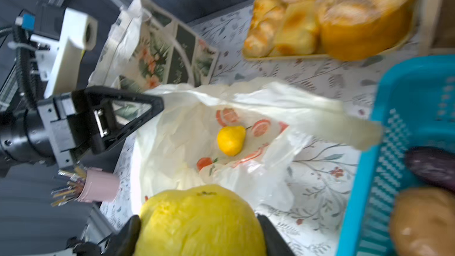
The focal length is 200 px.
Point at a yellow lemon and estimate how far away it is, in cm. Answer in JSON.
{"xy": [200, 236], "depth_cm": 7.1}
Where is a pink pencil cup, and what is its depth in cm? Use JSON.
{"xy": [98, 185], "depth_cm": 64.5}
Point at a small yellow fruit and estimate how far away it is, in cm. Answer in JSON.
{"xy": [230, 140], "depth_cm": 35.5}
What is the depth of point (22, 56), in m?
0.195
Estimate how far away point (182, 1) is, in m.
0.721
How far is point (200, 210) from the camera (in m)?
0.077
